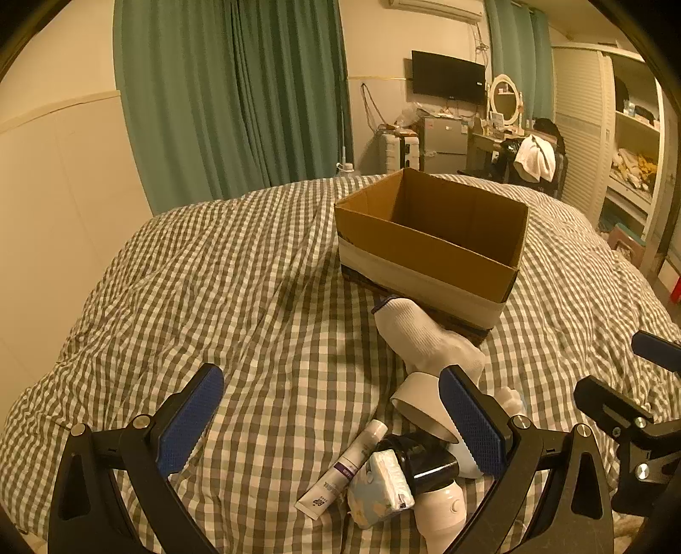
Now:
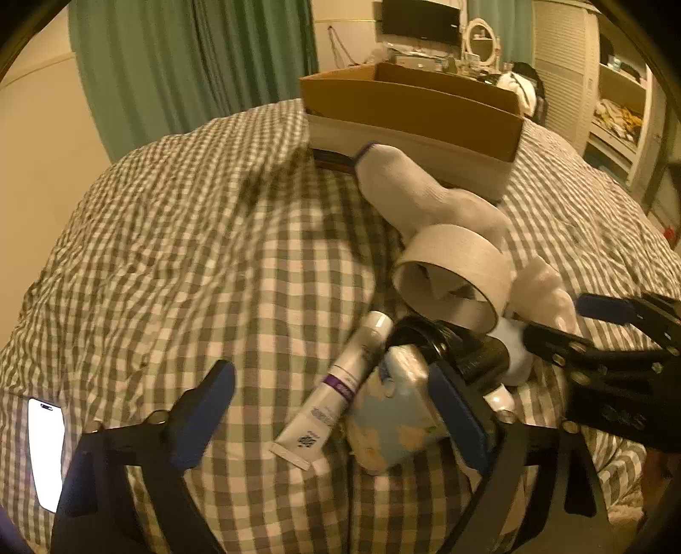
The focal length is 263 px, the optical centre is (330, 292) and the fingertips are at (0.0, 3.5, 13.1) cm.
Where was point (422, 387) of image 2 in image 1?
[389, 480]
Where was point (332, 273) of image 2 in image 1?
[348, 393]
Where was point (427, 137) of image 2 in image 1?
[436, 279]
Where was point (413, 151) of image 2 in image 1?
[424, 289]
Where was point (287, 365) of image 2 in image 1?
[311, 456]
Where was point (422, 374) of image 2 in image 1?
[391, 471]
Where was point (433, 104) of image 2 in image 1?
[444, 255]
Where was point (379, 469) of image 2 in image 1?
[365, 525]
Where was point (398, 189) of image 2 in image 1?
[404, 336]
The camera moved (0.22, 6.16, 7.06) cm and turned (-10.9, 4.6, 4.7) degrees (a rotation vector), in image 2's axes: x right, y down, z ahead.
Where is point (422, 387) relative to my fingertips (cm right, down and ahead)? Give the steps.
Match in image 1: (389, 480)
Lens distortion: too large to triangulate
Estimated depth ≈ 10.7 cm
Right of the camera ≈ 4.1 cm
Down from the camera ≈ 4.2 cm
Offset = (right, down, depth) - fingertips = (4.1, 4.2, 10.7) - (0.0, 3.5, 13.1) = (4.1, 0.7, -2.4) cm
Is that point where the fingertips would close? maybe
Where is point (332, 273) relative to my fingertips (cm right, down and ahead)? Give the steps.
Match in image 1: (348, 393)
Lens distortion: too large to triangulate
Estimated depth ≈ 18.2 cm
Right of the camera = (x - centre x) · depth / focal length = (332 - 330) · 18.2 / 263 = 0.1 cm
Down from the camera = (y - centre y) · depth / focal length = (273 - 292) · 18.2 / 263 = -1.3 cm
Offset = (right, down, depth) - fingertips = (0.1, -1.3, 18.2) - (0.0, 3.5, 13.1) = (0.1, -4.8, 5.1) cm
Is that point where the fingertips would close? no
